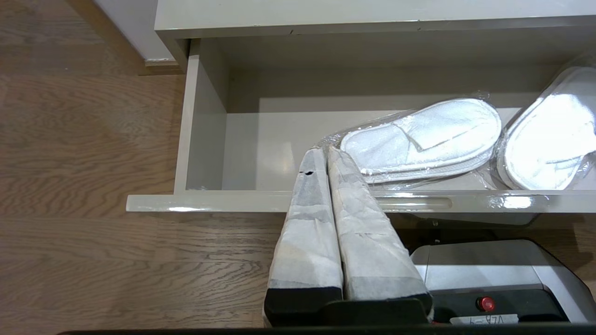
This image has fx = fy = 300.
whether the spot at (366, 119) is farther from the viewer than the spot at (138, 19)
Write 1 for yes and 0 for no. -> 0
How far apart are the spot at (366, 119) and the spot at (503, 201) in real space, point to point? -> 11.1 inches
Work out whether the spot at (290, 137) or the spot at (187, 38) is the more distant one. -> The spot at (290, 137)
Of the two, the spot at (503, 201) and the spot at (274, 187), which one is farther back? -> The spot at (274, 187)
Let me know the depth of the spot at (33, 316). -> 35.5 inches
